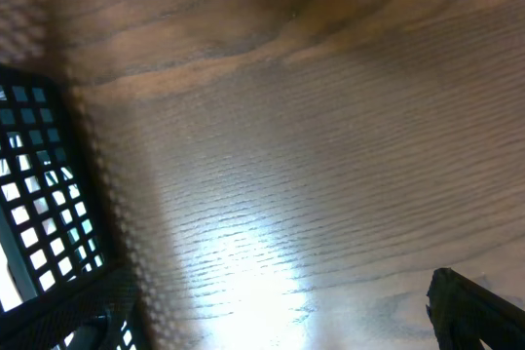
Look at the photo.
How far must the end effector move forward until its tips are level with the black basket near column 31, row 183? Use m. Tell me briefly.
0.076 m from the fingertips.
How much lateral travel brings the tool tip in line with the black basket near column 31, row 183? Use m. Tell me briefly.
0.132 m left.
